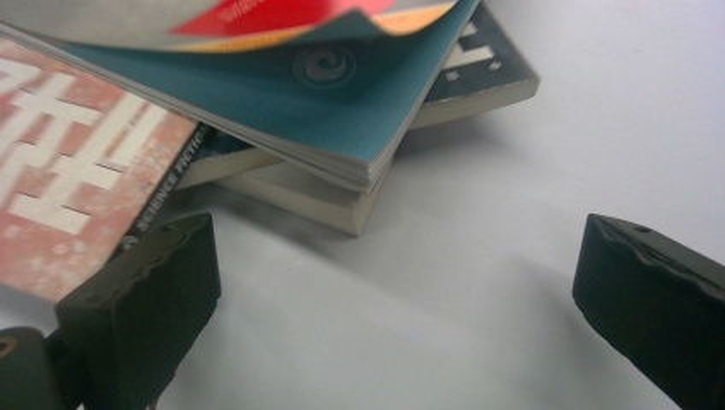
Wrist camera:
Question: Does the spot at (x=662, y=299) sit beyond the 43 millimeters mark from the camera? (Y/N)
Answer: Y

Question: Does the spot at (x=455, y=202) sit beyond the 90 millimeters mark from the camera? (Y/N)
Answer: Y

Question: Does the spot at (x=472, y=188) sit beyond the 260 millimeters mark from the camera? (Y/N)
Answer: N

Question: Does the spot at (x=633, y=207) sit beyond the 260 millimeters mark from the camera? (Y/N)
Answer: N

